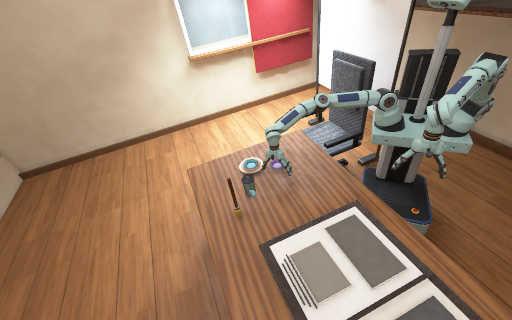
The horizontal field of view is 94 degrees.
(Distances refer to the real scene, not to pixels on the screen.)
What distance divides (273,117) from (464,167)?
7.666 feet

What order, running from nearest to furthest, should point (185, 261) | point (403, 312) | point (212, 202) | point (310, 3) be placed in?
point (403, 312)
point (212, 202)
point (185, 261)
point (310, 3)

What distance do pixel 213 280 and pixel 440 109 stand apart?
1790mm

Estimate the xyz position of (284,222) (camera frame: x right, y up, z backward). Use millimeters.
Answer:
(154, -338, -1293)

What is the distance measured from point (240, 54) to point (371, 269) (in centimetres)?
332.5

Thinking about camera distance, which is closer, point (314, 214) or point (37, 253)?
point (314, 214)

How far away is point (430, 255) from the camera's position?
105.8cm

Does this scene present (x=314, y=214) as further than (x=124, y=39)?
No

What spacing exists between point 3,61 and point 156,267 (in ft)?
9.240

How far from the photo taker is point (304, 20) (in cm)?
350.5

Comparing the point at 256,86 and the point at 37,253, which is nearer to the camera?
the point at 37,253

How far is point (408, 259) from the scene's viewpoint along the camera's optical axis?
103.1 centimetres

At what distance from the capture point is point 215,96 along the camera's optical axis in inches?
147.54

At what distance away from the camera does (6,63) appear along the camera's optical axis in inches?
103.08

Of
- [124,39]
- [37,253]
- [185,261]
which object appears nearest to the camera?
[185,261]

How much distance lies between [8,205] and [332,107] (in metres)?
3.835

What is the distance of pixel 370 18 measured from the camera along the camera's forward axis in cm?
204.6

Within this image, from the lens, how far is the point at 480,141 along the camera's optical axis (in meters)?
2.581

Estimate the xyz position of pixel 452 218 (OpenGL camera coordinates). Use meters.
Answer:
(1.630, -0.485, -1.981)

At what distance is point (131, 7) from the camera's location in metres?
2.769

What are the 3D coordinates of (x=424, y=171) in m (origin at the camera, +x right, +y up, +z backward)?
(1.706, -0.116, -2.417)

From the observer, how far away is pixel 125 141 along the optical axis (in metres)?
3.520

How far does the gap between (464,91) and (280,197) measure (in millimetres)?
960
